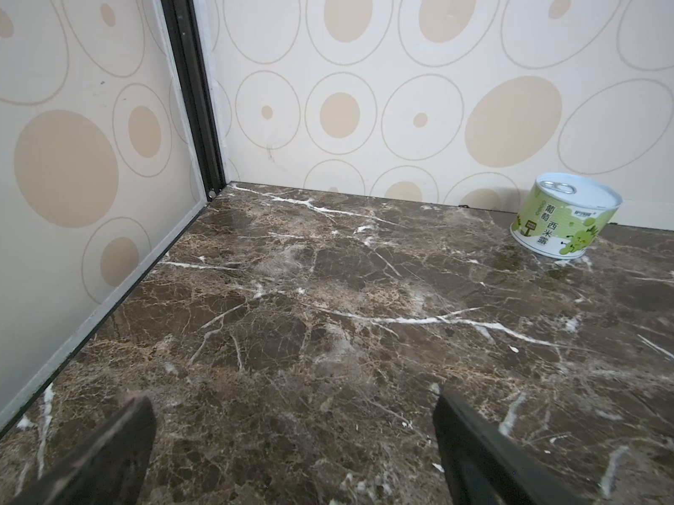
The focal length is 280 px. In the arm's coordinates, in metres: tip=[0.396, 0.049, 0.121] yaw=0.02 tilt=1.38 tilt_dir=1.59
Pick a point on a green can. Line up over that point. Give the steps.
Green can: at (564, 219)
Spot straight below the gripper: below the image
Gap right in the image ≈ 0.283 m
Gap up in the image ≈ 0.208 m
Image right, in the arm's axes = (cos(yaw), sin(yaw)) = (cos(0.02), sin(0.02)) = (1.000, 0.020)
Image up, in the arm's axes = (-sin(yaw), cos(yaw)) = (-0.020, 1.000)
Move = gap right × image right + gap up × image up = 0.283 × (1.000, 0.020) + 0.208 × (-0.020, 1.000) = (0.279, 0.214) m
Target = tip + move = (0.396, 0.049) + (0.279, 0.214) = (0.675, 0.263) m
Length of the move = √(0.279² + 0.214²) = 0.352 m
Lined up before the move (within 0.02 m)? 0.352 ≥ 0.02, so no
